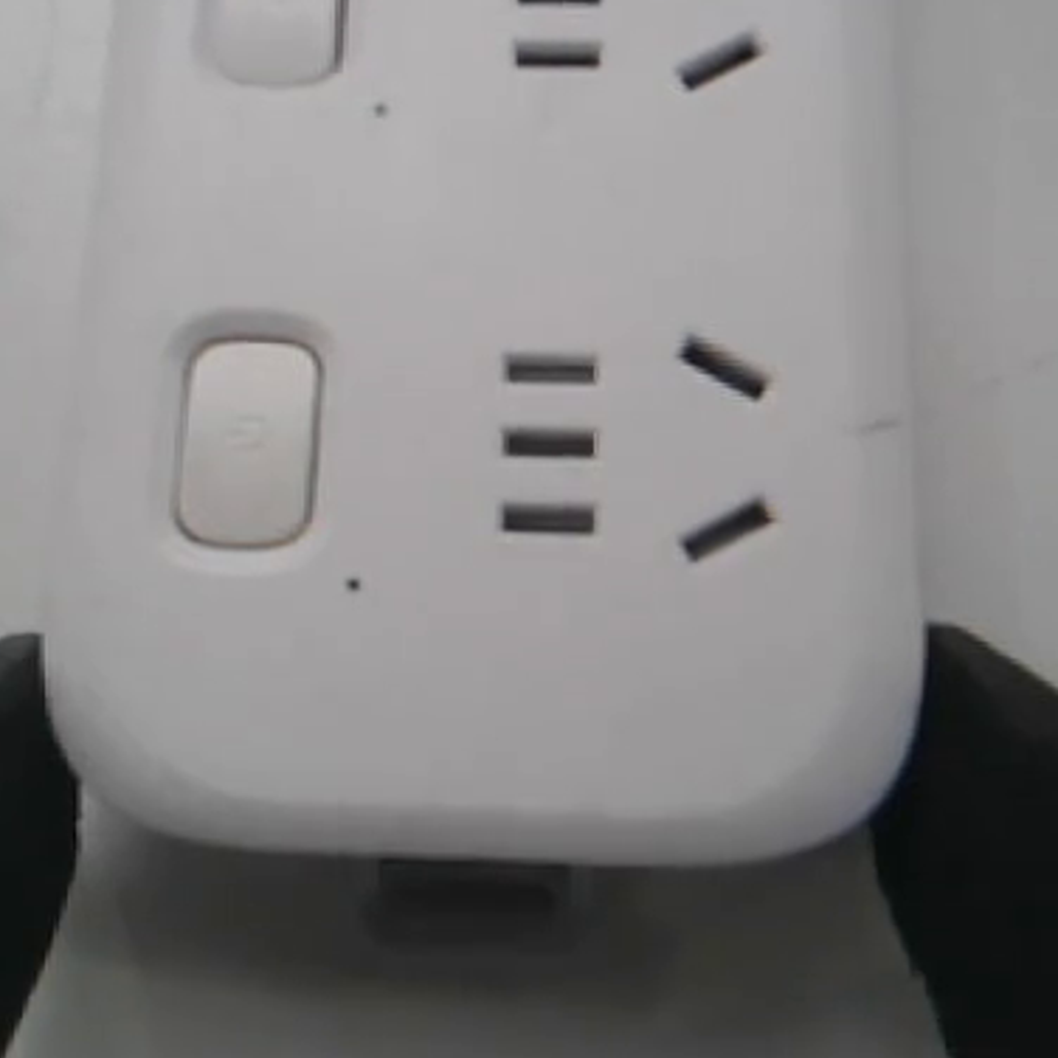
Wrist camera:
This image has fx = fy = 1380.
How far does the camera sit from the end switch located at (249, 434)?
Answer: Roughly 0.102 metres from the viewpoint.
Determine the length of the end switch located at (249, 434).
Answer: About 0.016 metres, I think.
Give me the range from the camera to the strip located at (476, 226).
Answer: 0.105 metres from the camera.
